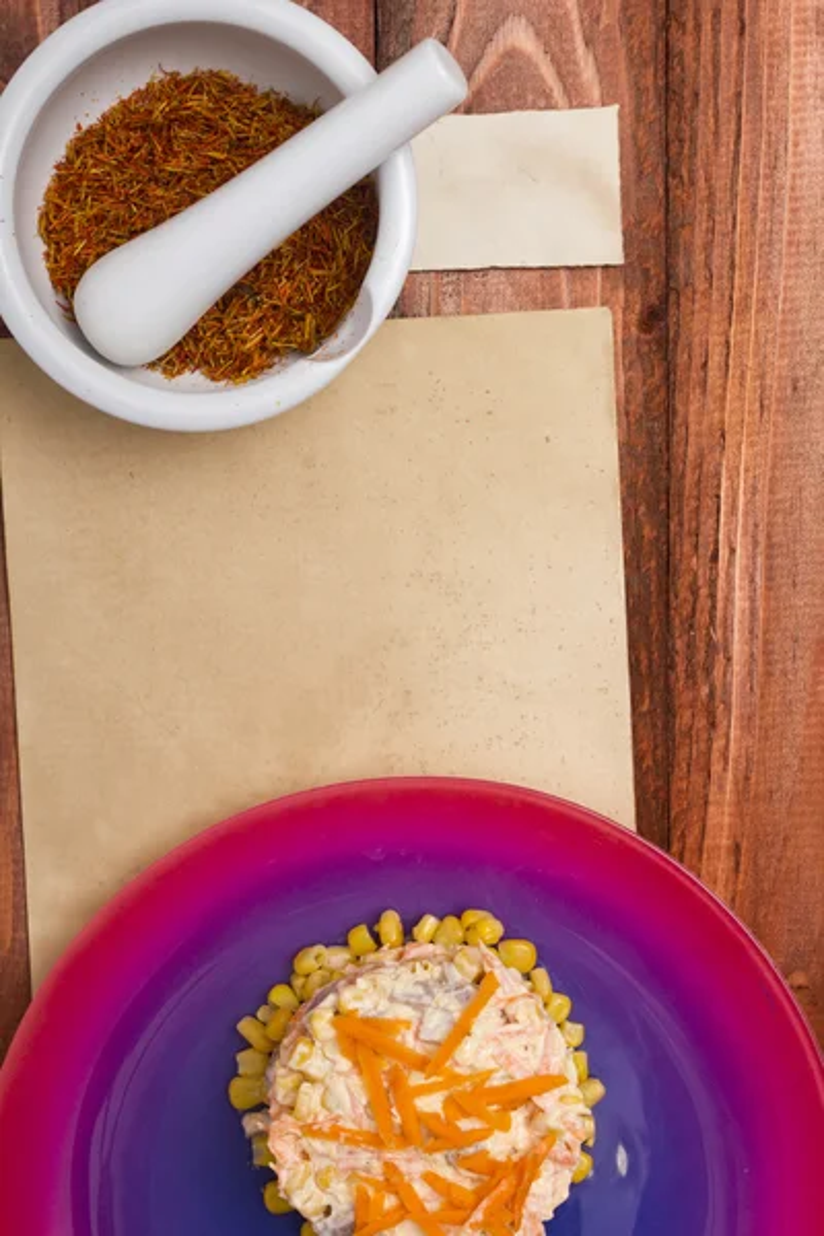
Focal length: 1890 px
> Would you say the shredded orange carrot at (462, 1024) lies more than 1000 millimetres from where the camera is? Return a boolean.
False
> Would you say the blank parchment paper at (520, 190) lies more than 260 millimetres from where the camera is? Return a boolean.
True
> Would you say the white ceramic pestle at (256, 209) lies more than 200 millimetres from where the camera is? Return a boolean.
True
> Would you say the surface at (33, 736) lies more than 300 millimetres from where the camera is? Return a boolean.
True
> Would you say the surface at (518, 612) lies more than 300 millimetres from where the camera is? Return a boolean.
True
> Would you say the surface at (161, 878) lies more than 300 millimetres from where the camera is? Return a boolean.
True
